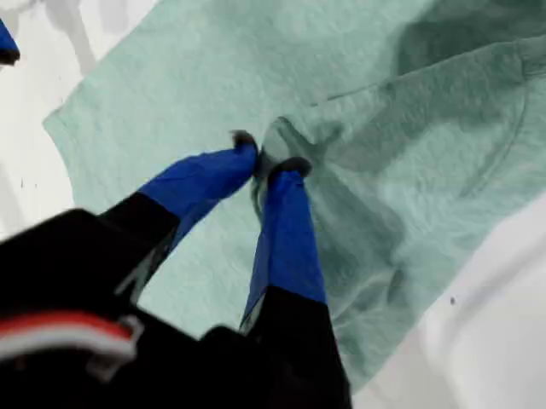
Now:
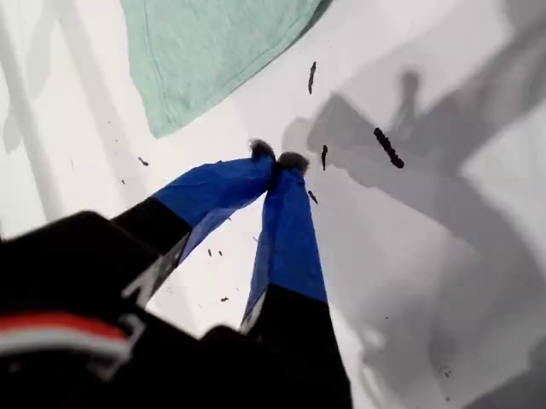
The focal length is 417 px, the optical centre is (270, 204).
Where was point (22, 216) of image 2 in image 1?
out of view
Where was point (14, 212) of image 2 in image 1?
out of view
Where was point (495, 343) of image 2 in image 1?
out of view
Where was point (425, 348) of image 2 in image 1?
out of view
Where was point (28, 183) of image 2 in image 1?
out of view
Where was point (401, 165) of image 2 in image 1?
out of view
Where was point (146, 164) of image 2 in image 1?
out of view
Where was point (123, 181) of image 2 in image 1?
out of view
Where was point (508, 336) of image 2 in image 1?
out of view
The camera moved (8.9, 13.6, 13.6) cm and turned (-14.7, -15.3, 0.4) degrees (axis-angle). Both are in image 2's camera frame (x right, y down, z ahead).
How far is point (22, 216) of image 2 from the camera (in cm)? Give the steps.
Match in image 1: out of view, so can't triangulate
Depth: about 46.5 cm
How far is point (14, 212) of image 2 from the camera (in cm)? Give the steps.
Match in image 1: out of view, so can't triangulate
Depth: about 48.4 cm
